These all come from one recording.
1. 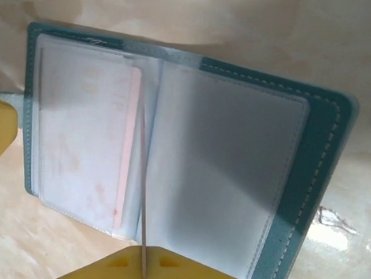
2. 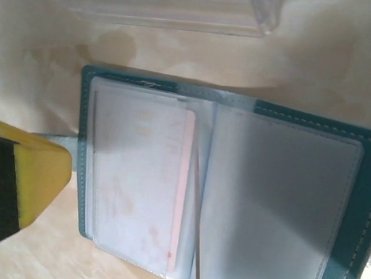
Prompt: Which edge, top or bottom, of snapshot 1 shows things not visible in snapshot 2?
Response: bottom

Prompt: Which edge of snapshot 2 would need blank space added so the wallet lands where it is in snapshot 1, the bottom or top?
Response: bottom

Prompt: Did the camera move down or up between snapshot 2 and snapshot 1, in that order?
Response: down

